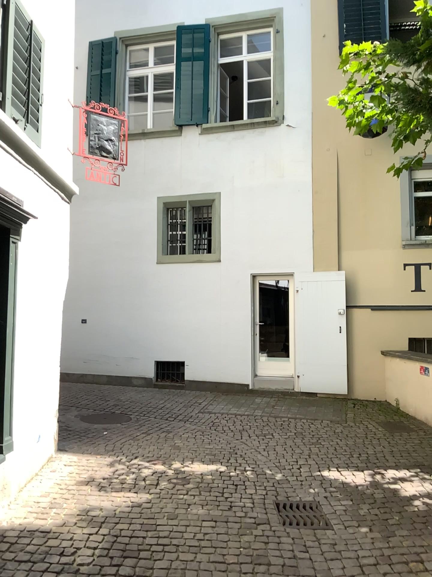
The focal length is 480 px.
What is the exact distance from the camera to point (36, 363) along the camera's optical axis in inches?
172

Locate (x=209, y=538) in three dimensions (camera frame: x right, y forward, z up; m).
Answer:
(-0.05, 3.32, -1.74)

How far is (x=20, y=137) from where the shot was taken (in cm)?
402

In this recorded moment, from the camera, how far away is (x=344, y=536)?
11.2ft

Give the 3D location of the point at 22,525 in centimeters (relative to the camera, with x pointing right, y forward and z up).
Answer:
(-136, 335, -166)

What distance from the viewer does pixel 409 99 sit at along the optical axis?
397 cm

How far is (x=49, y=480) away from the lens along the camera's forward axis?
166 inches

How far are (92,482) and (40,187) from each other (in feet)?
8.87

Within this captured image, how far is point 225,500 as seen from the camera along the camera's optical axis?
399cm

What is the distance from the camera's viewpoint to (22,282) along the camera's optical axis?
4215 mm

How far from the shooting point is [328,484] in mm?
4402

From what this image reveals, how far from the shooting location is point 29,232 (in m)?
4.23

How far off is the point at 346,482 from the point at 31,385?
9.92ft

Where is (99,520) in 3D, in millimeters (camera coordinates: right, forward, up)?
(-859, 3494, -1700)
